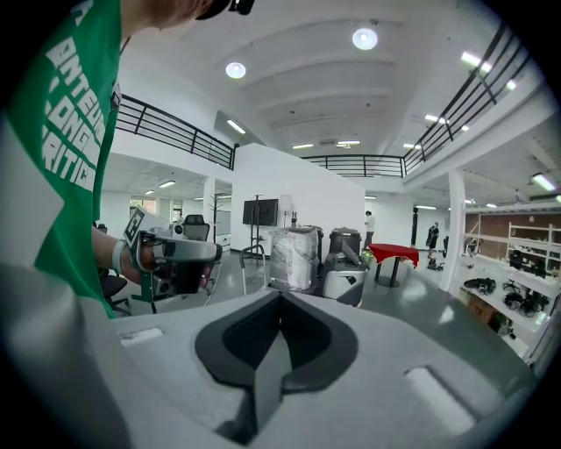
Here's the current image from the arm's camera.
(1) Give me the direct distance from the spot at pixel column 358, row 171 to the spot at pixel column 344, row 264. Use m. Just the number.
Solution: 4.08
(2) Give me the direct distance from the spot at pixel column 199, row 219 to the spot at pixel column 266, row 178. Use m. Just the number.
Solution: 2.22
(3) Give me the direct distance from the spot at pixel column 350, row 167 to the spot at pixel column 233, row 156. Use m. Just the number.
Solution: 4.13
